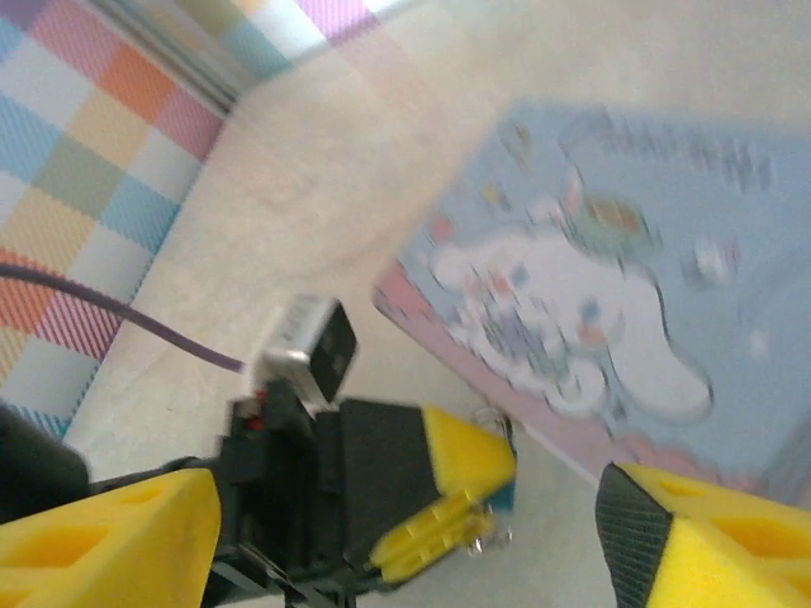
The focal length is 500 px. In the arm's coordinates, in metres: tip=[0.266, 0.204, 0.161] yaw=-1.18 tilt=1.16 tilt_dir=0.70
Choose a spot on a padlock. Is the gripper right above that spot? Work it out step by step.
Padlock: at (504, 497)
Where the gripper would land: (567, 547)
Error right in the image ≈ -0.032 m
Error up in the image ≈ 0.024 m
Image right, in the arm's axes = (cos(yaw), sin(yaw)) = (cos(-1.18), sin(-1.18)) = (0.381, -0.925)
Image up, in the arm's axes = (-sin(yaw), cos(yaw)) = (0.925, 0.381)
Move = error right * image right + error up * image up = -0.032 * (0.381, -0.925) + 0.024 * (0.925, 0.381) = (0.010, 0.039) m
New position = tip + move = (0.266, 0.204) + (0.010, 0.039) = (0.276, 0.243) m
Distance to move = sqrt(0.010^2 + 0.039^2) = 0.040 m
Lined up (within 0.02 m)? 0.040 >= 0.02, so no
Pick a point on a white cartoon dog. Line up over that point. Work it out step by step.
White cartoon dog: at (596, 304)
Where the gripper would land: (567, 547)
Error right in the image ≈ 0.026 m
Error up in the image ≈ 0.075 m
Image right, in the arm's axes = (cos(yaw), sin(yaw)) = (cos(-1.18), sin(-1.18)) = (0.381, -0.925)
Image up, in the arm's axes = (-sin(yaw), cos(yaw)) = (0.925, 0.381)
Move = error right * image right + error up * image up = 0.026 * (0.381, -0.925) + 0.075 * (0.925, 0.381) = (0.079, 0.005) m
New position = tip + move = (0.266, 0.204) + (0.079, 0.005) = (0.345, 0.209) m
Distance to move = sqrt(0.079^2 + 0.005^2) = 0.079 m
Lined up to begin with (within 0.02 m)? 0.079 >= 0.02, so no
